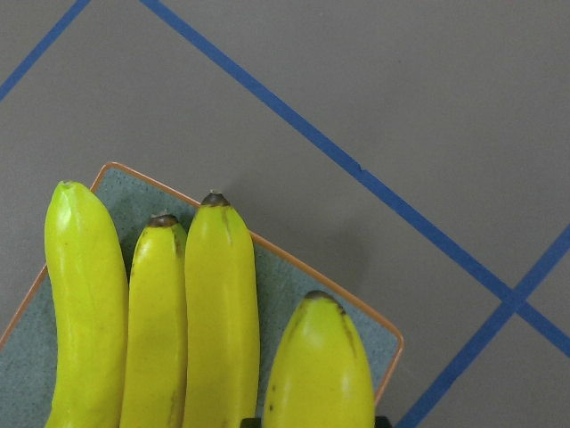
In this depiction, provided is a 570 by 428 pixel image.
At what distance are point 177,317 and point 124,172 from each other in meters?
0.096

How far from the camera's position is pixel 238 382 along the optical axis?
22.3 centimetres

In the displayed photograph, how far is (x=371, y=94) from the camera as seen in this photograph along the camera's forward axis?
30.7cm

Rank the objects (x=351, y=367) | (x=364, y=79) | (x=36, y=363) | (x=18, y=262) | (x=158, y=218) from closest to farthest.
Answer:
(x=351, y=367), (x=158, y=218), (x=36, y=363), (x=364, y=79), (x=18, y=262)

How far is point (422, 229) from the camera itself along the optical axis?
29.0cm

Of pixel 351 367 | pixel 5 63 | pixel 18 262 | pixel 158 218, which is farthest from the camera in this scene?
pixel 5 63

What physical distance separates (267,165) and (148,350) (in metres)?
0.153

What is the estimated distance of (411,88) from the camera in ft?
0.996

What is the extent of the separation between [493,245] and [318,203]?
0.406ft

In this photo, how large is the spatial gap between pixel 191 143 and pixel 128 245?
100 millimetres

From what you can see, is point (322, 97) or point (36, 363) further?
point (322, 97)

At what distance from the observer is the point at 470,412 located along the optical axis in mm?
273

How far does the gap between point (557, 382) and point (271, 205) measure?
0.225 meters

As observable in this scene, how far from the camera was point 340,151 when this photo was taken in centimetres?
30.5

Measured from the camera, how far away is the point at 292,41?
320 millimetres

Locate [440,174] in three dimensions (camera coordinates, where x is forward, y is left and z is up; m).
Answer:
(0.294, -0.110, 0.029)

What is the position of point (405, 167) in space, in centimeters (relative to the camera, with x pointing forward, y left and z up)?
(29.7, -8.7, 3.5)

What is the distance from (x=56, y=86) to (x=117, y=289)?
0.681ft

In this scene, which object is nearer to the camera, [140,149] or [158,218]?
[158,218]

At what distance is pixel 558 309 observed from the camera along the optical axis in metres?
0.273

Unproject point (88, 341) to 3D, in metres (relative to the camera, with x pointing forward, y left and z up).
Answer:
(0.230, 0.109, -0.070)

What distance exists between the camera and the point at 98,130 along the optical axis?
33.3 centimetres

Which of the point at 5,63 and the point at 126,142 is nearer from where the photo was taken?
the point at 126,142
